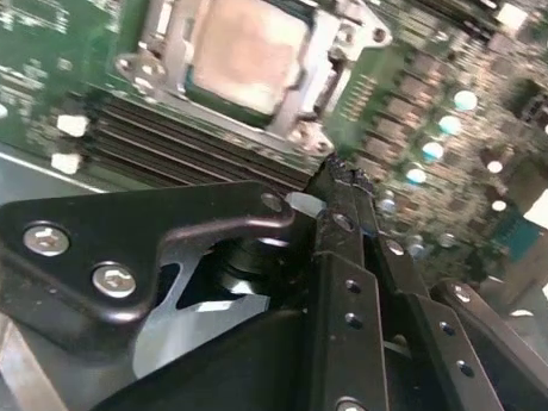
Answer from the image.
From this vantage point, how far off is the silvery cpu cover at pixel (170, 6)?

7.5 inches.

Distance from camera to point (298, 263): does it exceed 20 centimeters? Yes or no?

No.

